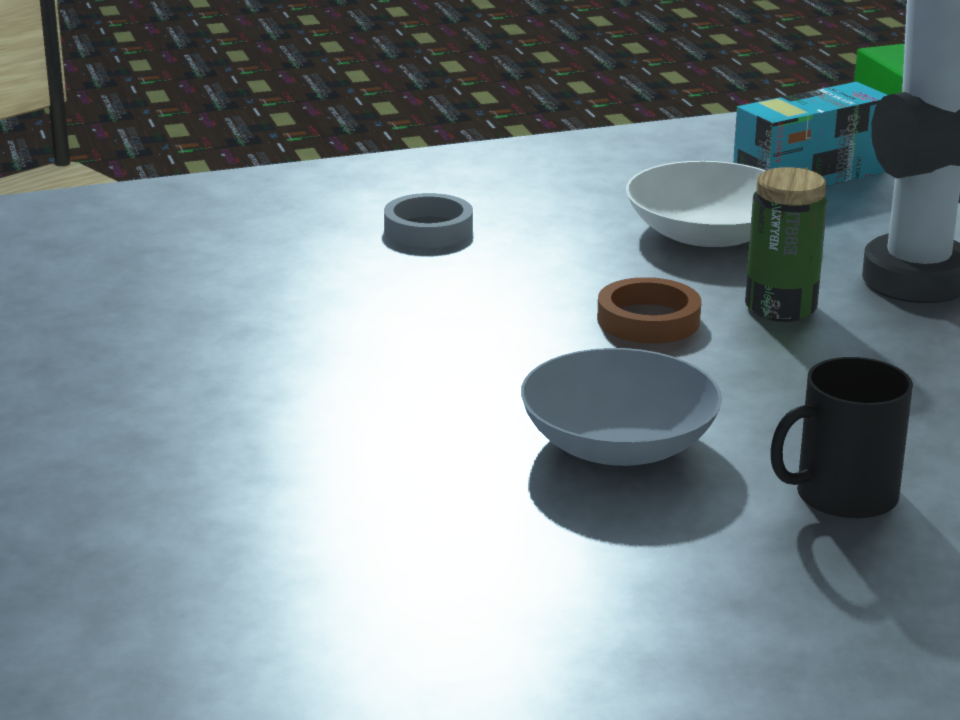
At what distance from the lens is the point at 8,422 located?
169.8cm

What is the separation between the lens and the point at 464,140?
16.076 feet

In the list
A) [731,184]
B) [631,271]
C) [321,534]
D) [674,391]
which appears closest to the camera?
[321,534]

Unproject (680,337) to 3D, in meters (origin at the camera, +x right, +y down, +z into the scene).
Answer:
(0.194, -0.022, 1.851)

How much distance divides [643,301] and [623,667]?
615 millimetres

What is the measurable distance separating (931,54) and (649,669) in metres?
0.76

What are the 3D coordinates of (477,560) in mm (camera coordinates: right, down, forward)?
(-2, 157, 1502)

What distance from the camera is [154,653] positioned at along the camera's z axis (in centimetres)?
139.0

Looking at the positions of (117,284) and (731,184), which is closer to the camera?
(117,284)

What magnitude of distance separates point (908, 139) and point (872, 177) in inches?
14.75

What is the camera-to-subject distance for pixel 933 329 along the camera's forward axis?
73.84 inches

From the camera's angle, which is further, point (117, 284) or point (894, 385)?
point (117, 284)

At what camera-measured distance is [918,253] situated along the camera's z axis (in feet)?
6.32

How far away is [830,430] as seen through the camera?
5.036ft

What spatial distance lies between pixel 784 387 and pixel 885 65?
203.7 centimetres

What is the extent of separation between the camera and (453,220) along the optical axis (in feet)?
6.73

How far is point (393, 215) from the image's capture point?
2064 mm
